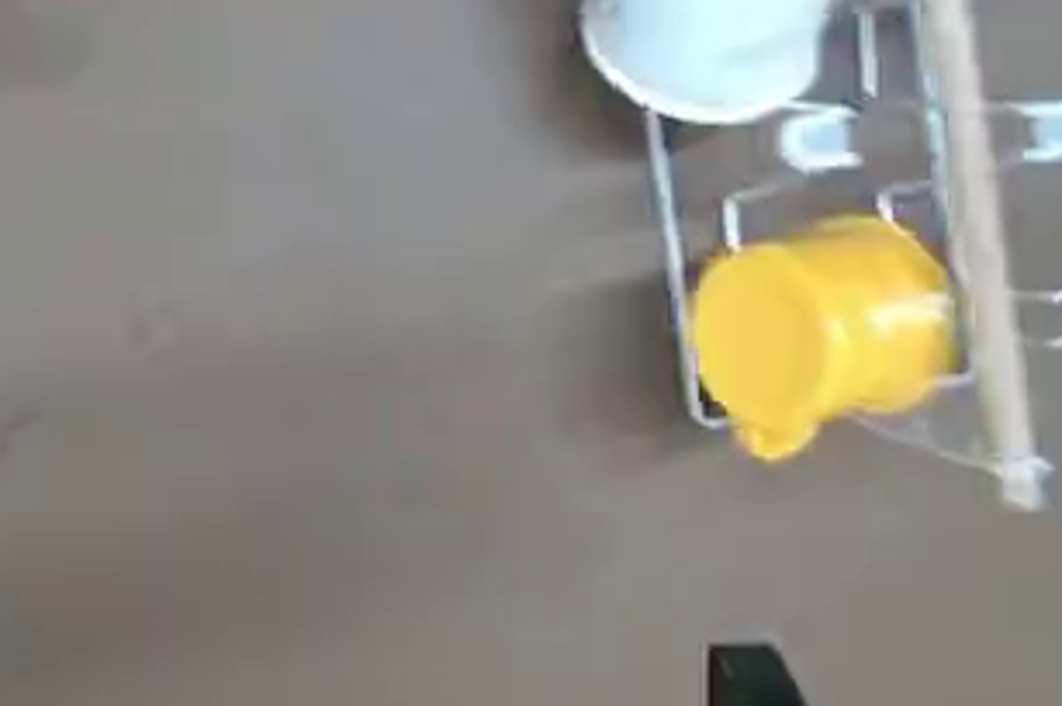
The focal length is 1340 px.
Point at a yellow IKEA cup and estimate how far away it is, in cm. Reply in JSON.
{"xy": [828, 320], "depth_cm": 45.1}
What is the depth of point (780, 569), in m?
0.618
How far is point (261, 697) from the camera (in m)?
0.606
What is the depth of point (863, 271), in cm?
46.9
